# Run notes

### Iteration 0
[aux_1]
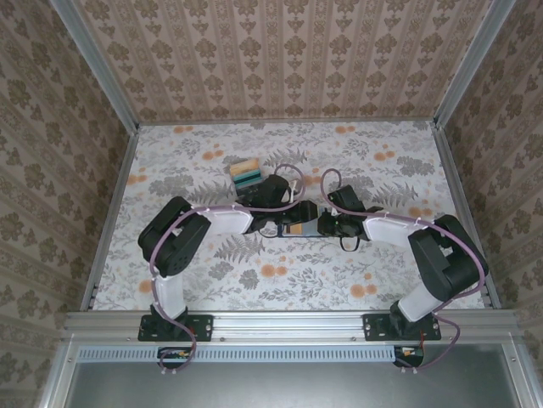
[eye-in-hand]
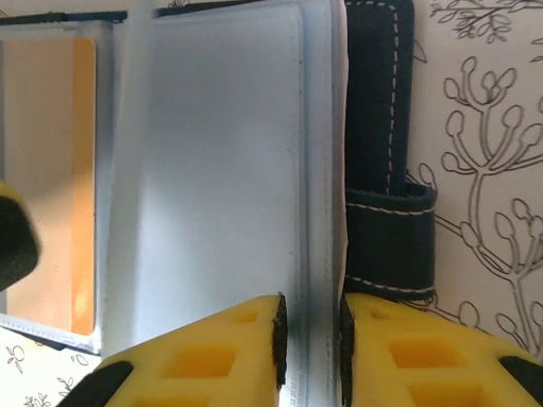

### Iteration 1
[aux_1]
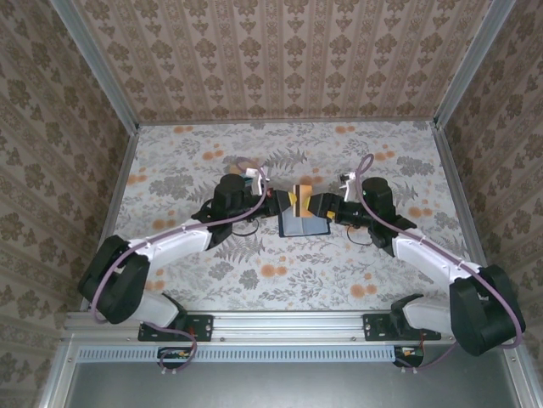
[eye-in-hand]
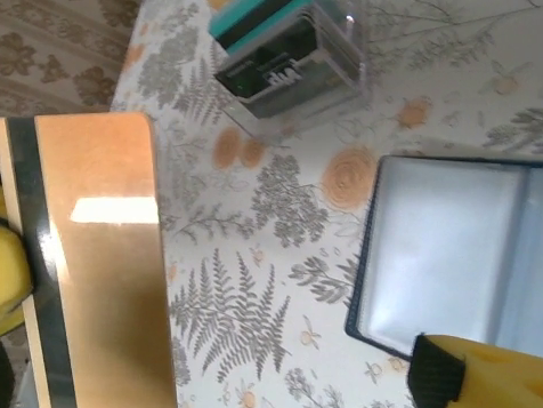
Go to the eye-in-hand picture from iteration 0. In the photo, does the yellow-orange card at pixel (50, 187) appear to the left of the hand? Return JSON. {"answer": true}
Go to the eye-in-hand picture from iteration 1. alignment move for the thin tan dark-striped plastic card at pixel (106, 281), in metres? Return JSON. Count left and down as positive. {"left_m": 0.022, "down_m": -0.014}
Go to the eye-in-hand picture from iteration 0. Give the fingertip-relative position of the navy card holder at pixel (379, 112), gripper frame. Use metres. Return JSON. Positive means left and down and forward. {"left_m": -0.014, "down_m": -0.043, "forward_m": 0.013}
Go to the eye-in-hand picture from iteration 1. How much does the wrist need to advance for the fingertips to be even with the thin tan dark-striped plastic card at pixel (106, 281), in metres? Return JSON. {"answer_m": 0.009}
